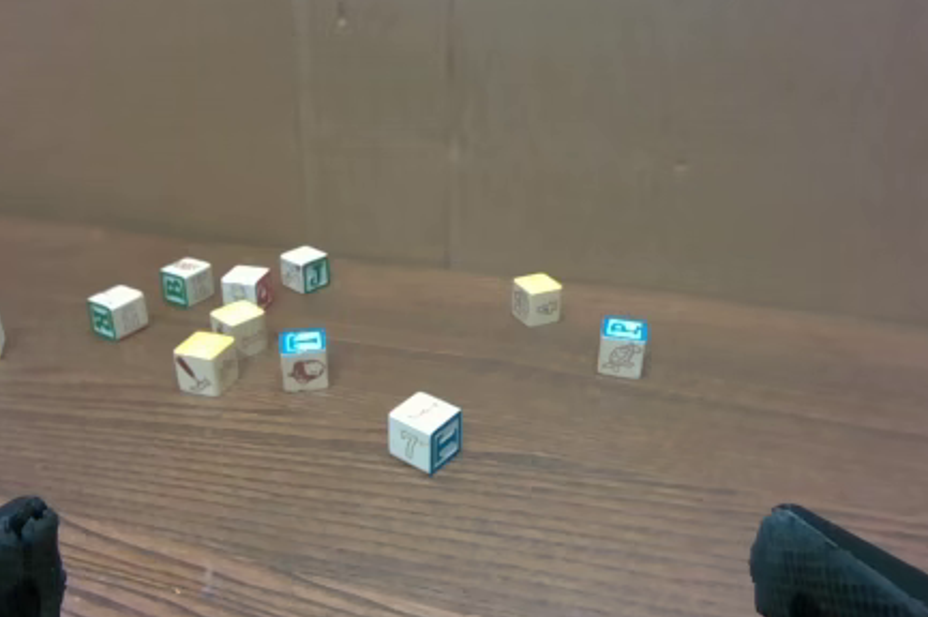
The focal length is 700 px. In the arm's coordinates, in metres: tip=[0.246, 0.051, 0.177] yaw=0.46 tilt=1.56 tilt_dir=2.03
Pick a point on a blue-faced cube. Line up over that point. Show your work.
Blue-faced cube: pixel (425, 420)
Where the gripper would land: below the picture
Gap right in the picture ≈ 0.000 m
Gap up in the picture ≈ 0.249 m
Picture right, in the arm's axes = (cos(yaw), sin(yaw)) = (cos(0.46), sin(0.46)) = (0.896, 0.444)
Picture up, in the arm's axes = (-sin(yaw), cos(yaw)) = (-0.444, 0.896)
Move = gap right × picture right + gap up × picture up = 0.000 × (0.896, 0.444) + 0.249 × (-0.444, 0.896) = (-0.111, 0.223) m
New position = tip + move = (0.246, 0.051) + (-0.111, 0.223) = (0.135, 0.274) m
Distance to move = √((-0.111)² + 0.223²) = 0.249 m
Lined up to begin with (within 0.02 m)? 0.249 ≥ 0.02, so no
